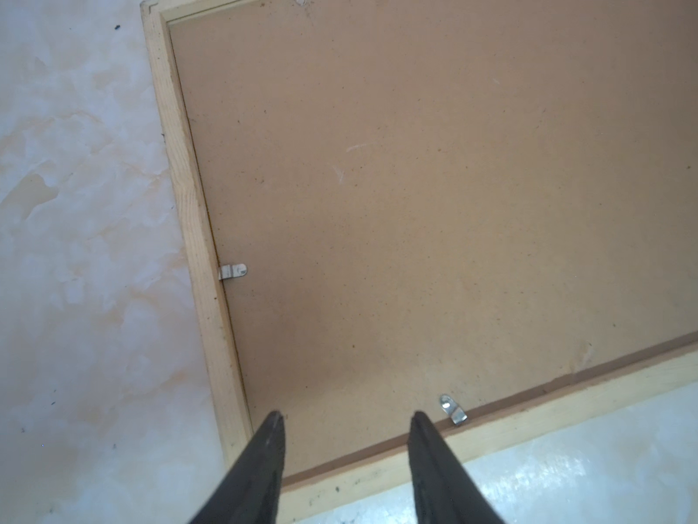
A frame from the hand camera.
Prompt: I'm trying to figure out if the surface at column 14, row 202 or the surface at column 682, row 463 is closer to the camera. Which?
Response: surface at column 682, row 463

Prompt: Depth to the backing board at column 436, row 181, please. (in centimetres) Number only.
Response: 20

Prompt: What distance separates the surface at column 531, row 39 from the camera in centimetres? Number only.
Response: 21

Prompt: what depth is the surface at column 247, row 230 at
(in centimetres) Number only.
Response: 19

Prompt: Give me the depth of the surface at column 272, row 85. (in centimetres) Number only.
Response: 21

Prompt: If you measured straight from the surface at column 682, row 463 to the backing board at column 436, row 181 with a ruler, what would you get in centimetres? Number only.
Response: 21

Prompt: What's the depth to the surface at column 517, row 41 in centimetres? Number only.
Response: 21

